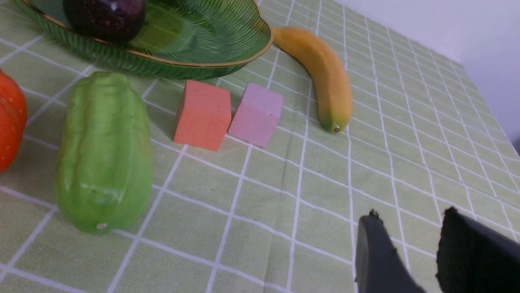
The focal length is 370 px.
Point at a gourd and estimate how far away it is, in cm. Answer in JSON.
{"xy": [103, 176], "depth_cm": 18.7}
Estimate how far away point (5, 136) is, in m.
0.184
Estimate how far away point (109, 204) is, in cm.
18.5
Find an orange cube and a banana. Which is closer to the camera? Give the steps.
Orange cube: at (204, 107), depth ~ 26.7 cm
Banana: at (297, 41), depth ~ 44.7 cm
Depths: 26.7 < 44.7
Answer: orange cube
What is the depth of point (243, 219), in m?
0.253
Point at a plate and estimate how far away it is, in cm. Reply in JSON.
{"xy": [203, 37], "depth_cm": 40.9}
